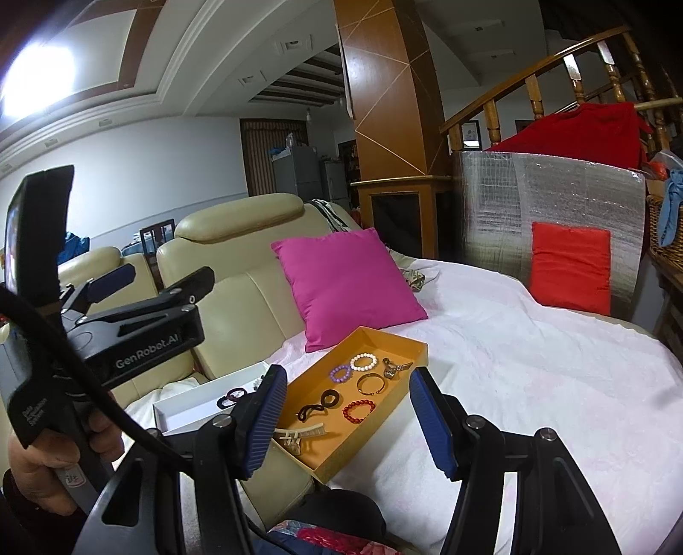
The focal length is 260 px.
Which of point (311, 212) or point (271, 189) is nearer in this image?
point (311, 212)

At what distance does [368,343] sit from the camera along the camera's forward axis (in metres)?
0.685

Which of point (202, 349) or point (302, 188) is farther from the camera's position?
point (302, 188)

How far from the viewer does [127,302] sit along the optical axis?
666mm

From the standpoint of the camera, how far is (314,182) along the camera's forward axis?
4587 mm

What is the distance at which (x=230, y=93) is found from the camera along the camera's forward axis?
8.852ft

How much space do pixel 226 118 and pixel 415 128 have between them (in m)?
4.213

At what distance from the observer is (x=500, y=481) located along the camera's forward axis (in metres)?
0.057

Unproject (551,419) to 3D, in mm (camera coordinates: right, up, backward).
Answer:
(397, -229, -349)

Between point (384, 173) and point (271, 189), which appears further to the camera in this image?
point (271, 189)

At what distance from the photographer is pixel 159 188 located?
9.675 feet

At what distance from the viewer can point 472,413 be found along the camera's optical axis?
430mm

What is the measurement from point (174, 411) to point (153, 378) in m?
0.190

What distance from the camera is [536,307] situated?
72.1 centimetres

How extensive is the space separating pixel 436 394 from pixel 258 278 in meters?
0.752

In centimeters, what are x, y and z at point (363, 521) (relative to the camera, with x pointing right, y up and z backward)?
(2.3, -28.4, -24.9)

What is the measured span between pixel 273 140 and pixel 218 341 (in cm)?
492.9

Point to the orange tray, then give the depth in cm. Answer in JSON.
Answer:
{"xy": [342, 461], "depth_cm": 38.8}
